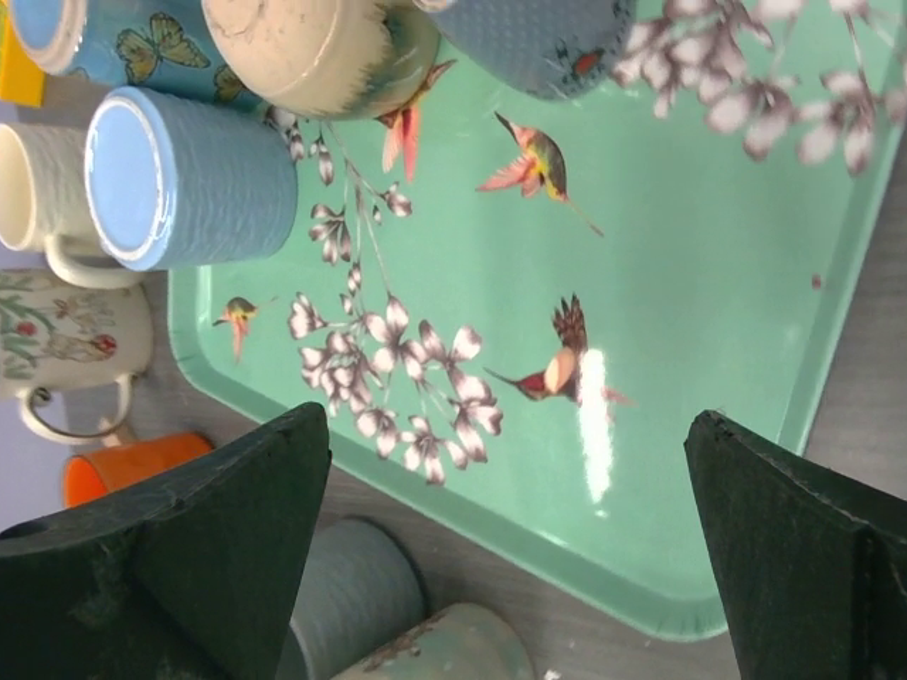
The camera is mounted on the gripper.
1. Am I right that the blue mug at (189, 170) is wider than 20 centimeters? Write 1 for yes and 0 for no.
0
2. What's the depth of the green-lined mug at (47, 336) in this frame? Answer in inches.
17.9 inches.
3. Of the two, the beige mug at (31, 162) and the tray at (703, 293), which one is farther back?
The beige mug.
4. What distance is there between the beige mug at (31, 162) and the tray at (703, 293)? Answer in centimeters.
45.8 centimeters.
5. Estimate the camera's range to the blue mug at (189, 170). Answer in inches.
12.9 inches.
